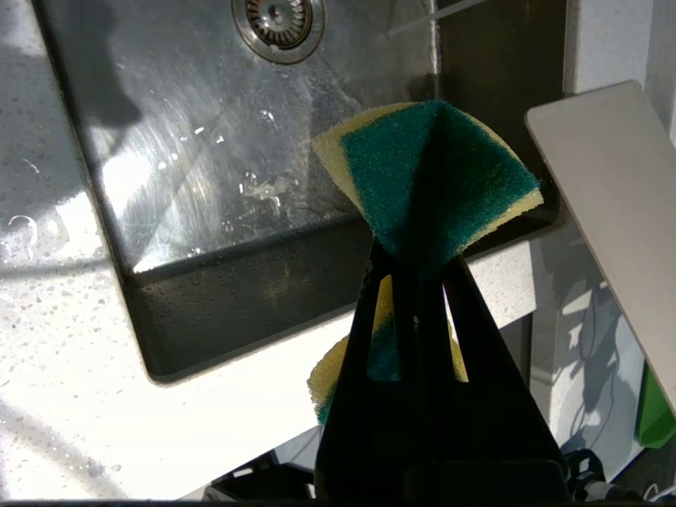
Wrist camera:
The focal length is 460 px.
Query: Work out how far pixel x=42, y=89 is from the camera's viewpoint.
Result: 262mm
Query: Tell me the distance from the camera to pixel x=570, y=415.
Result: 682mm
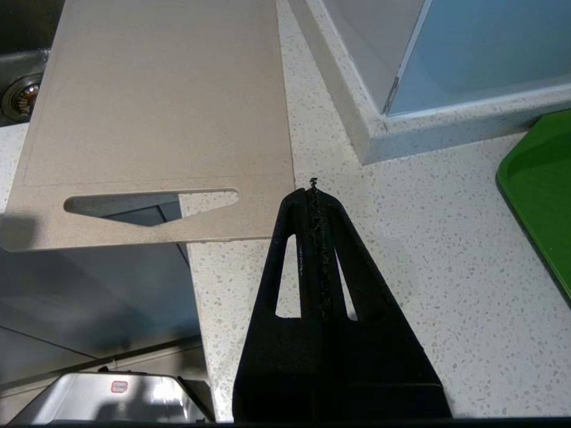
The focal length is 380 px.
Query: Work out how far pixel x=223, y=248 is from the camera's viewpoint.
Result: 324mm
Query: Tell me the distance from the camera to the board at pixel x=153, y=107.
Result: 386mm
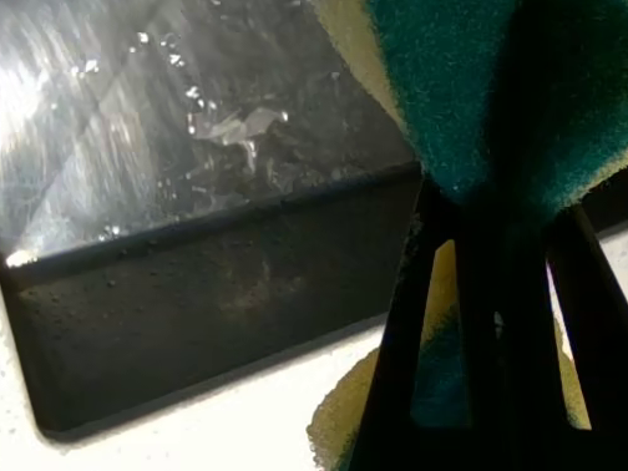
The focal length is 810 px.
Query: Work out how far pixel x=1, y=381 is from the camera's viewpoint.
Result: 343mm
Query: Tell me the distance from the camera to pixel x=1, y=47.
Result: 526mm
